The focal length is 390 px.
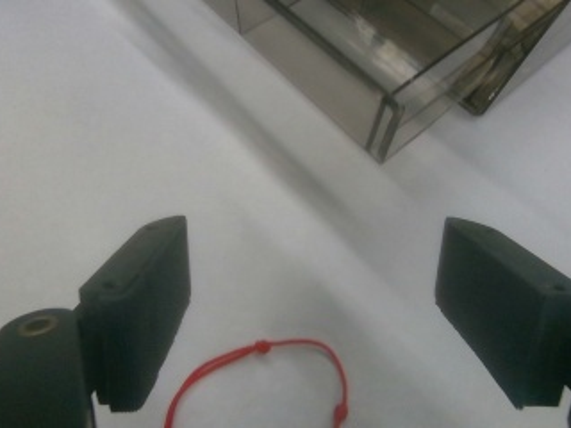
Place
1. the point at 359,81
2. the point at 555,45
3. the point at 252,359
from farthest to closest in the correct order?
the point at 555,45
the point at 252,359
the point at 359,81

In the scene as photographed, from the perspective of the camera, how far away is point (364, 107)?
11.8 cm

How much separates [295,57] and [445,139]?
85 mm

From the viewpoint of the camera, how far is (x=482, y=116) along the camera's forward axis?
186 millimetres

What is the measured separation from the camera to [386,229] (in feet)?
0.52

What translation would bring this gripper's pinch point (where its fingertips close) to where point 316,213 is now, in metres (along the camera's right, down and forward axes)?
(0.006, -0.009, 0.046)

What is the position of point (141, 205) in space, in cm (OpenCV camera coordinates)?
(-5.8, -0.3, 15.5)

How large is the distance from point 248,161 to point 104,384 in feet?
0.38

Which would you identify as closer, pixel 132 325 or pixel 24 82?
pixel 132 325

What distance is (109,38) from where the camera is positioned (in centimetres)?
19.3

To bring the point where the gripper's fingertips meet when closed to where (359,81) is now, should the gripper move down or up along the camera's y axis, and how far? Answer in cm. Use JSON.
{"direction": "up", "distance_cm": 4.7}

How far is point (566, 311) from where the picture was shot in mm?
65

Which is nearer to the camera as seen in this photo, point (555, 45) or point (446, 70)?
point (446, 70)

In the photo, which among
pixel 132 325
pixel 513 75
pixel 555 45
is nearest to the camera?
pixel 132 325

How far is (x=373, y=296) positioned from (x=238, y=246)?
5.5 centimetres

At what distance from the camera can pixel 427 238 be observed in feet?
0.52

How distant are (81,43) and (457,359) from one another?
0.22 meters

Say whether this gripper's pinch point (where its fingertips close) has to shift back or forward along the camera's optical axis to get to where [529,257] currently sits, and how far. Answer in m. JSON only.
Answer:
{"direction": "back", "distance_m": 0.036}

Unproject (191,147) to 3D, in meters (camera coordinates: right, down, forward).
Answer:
(-0.041, -0.029, 0.169)

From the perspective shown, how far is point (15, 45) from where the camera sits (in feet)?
0.61

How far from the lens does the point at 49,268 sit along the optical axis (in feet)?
0.47

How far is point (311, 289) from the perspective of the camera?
0.476 feet

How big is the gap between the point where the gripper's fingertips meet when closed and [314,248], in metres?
0.04

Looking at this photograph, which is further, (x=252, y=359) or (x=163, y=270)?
(x=252, y=359)

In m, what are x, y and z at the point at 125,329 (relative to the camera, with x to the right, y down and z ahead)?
(-0.026, 0.019, 0.062)

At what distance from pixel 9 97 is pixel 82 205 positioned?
7.1 cm

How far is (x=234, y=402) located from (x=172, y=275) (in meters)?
0.07
